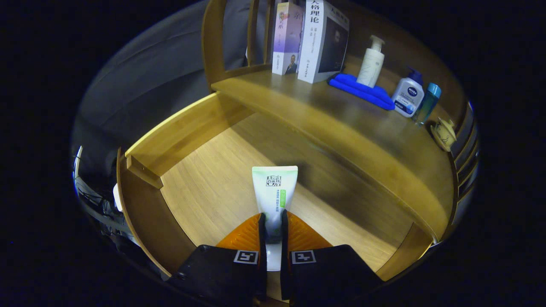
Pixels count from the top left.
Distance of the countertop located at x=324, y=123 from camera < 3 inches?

No.

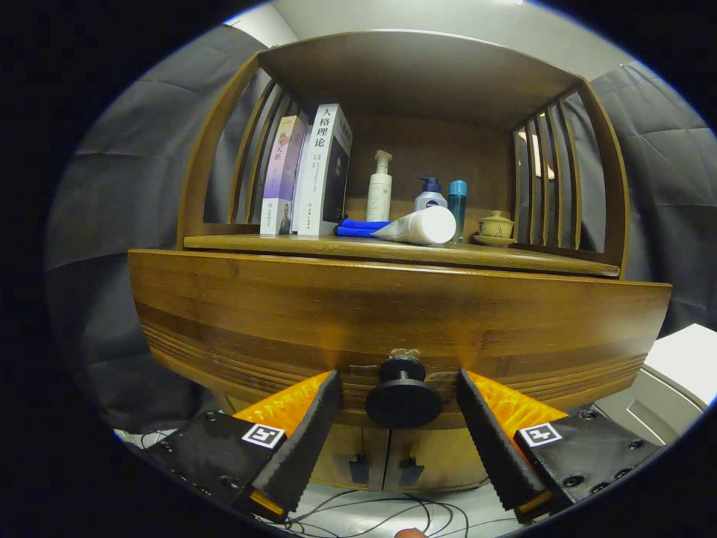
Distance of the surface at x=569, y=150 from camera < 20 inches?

Yes.

